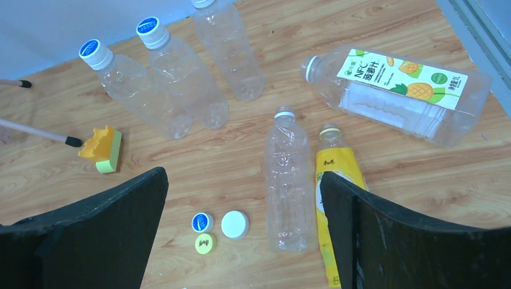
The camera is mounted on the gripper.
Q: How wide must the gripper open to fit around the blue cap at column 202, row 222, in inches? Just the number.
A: 1.3
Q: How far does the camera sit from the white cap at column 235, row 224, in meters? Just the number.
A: 0.375
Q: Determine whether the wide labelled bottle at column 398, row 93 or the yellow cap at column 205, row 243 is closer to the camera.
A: wide labelled bottle
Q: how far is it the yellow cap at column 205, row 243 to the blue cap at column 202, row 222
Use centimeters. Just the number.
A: 3.0
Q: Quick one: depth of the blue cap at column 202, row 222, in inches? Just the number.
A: 15.2
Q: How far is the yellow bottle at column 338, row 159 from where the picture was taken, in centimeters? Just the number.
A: 33.8
